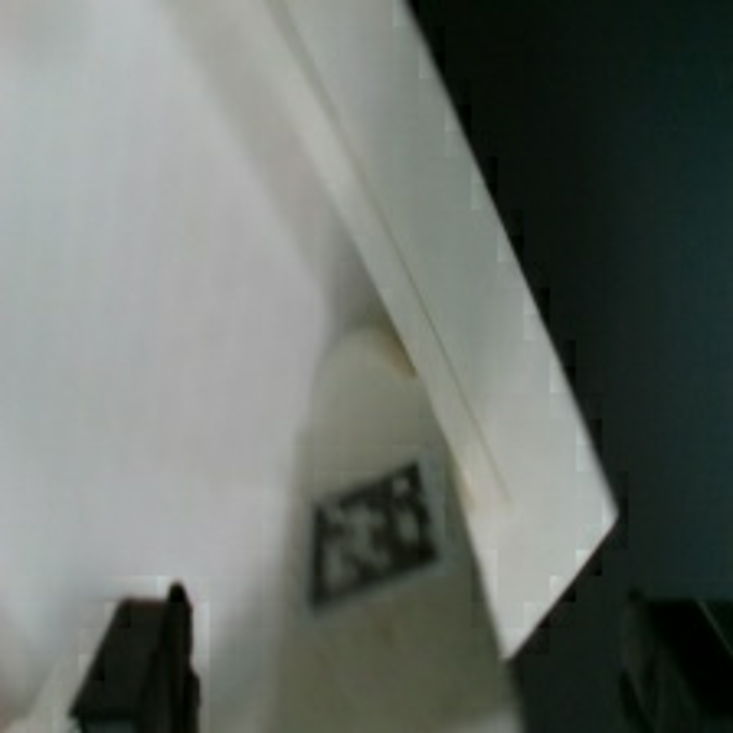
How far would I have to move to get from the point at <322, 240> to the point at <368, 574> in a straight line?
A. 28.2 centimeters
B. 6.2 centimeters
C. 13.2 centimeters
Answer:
B
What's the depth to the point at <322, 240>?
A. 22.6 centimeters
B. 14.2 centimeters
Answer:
B
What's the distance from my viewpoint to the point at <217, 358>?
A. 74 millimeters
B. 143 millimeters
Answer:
B
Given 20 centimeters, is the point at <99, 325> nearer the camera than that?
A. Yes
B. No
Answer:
A
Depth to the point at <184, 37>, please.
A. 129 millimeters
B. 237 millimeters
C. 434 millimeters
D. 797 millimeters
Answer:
A
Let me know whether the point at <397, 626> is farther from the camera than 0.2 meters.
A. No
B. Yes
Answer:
A
